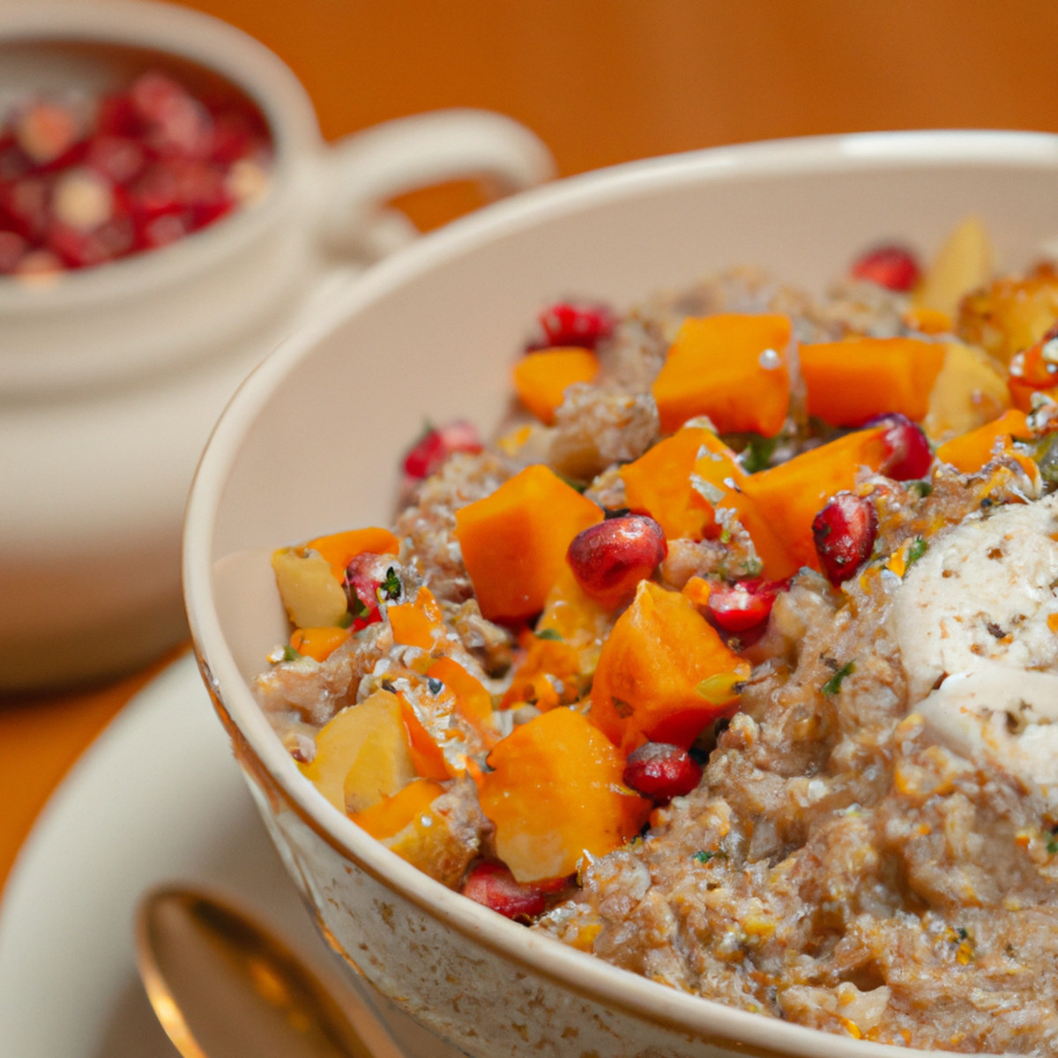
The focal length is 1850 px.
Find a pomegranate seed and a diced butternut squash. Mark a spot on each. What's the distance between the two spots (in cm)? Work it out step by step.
Pomegranate seed: pixel (615, 556), depth ≈ 17.3 cm
Diced butternut squash: pixel (559, 797), depth ≈ 16.2 cm
Difference across the image ≈ 2.2 cm
Depth difference = 17.3 - 16.2 = 1.1 cm
Total distance = √(difference across the image² + depth difference²) = √(2.2² + 1.1²) = 2.5 cm
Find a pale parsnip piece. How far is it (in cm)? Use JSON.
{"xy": [361, 755], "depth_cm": 16.7}
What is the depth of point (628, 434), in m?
0.193
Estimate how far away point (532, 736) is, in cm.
16.4
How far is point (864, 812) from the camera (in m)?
0.152
